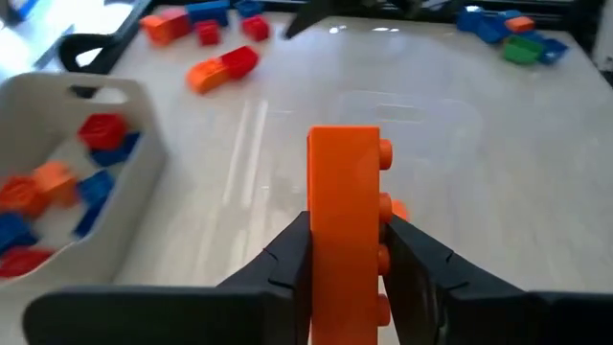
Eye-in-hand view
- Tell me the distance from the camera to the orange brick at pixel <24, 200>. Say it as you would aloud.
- twenty-eight centimetres
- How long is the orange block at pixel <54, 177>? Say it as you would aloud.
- four centimetres
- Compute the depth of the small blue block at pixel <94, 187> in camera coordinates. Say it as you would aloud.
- twenty-nine centimetres
